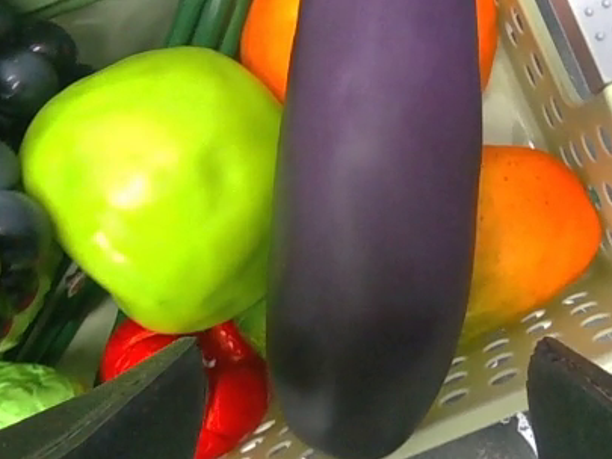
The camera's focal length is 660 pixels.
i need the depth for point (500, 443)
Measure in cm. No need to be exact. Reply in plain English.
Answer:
Estimated at 24 cm.
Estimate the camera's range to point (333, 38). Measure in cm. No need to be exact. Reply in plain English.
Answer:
Point (333, 38) sits about 15 cm away.
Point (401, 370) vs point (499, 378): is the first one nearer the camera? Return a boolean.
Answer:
True
